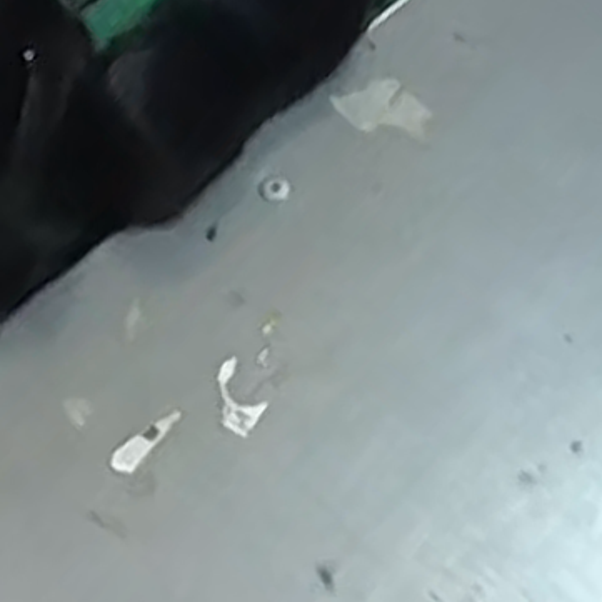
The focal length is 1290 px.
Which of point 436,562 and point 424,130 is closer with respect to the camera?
point 436,562

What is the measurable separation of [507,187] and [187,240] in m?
0.105

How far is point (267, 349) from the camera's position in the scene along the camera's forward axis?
1.250ft

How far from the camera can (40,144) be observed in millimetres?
354

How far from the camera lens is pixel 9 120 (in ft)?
1.155

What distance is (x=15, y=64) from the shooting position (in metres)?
0.356

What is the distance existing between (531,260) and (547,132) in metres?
0.053

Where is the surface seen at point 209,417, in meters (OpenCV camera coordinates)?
(-0.026, 0.033, 0.369)

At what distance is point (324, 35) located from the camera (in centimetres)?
43.1

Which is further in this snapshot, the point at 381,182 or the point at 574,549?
the point at 381,182

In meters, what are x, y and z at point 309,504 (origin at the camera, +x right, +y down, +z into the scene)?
(0.002, 0.056, 0.359)

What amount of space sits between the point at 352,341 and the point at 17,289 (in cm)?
10.0

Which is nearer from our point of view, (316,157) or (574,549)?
(574,549)

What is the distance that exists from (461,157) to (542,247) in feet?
0.135

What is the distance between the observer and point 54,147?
1.170 feet

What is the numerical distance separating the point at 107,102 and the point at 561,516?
0.567 feet

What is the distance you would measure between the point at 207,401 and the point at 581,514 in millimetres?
109

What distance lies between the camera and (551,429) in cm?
37.4

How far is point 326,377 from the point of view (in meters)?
0.380

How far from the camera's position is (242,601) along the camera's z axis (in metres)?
0.345

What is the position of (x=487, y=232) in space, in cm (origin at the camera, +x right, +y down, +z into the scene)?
(5.9, -2.2, 40.8)
